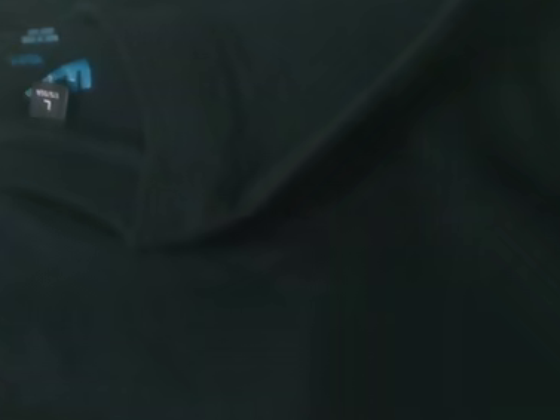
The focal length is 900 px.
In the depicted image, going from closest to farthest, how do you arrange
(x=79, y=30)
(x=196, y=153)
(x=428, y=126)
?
(x=428, y=126) < (x=196, y=153) < (x=79, y=30)

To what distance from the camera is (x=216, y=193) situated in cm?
29.0

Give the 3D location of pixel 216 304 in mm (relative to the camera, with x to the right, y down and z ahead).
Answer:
(-19, 29, 274)

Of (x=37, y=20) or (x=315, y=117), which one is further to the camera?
(x=37, y=20)

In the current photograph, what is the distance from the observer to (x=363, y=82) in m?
0.276

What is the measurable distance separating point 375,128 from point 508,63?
4.2 cm

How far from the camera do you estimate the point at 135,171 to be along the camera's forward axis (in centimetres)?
31.4

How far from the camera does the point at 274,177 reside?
0.278 metres

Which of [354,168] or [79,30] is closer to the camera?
[354,168]

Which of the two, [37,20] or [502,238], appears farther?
[37,20]

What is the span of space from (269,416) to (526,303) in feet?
0.253

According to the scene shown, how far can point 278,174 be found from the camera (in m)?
0.278

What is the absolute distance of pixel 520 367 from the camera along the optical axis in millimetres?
219

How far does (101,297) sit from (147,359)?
0.032 m

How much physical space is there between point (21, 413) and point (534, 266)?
0.571 ft

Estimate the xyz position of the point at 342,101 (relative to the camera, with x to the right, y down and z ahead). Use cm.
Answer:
(1.9, -3.4, 27.7)

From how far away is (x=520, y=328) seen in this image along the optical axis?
0.222 m

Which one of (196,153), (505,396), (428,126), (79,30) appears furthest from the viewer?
(79,30)

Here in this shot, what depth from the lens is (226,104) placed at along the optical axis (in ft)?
0.995

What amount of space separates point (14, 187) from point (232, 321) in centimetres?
12.3

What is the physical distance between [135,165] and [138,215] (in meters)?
0.021

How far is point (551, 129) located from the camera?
0.240 metres

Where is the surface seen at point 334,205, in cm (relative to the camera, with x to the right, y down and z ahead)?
(1.6, -0.1, 26.4)
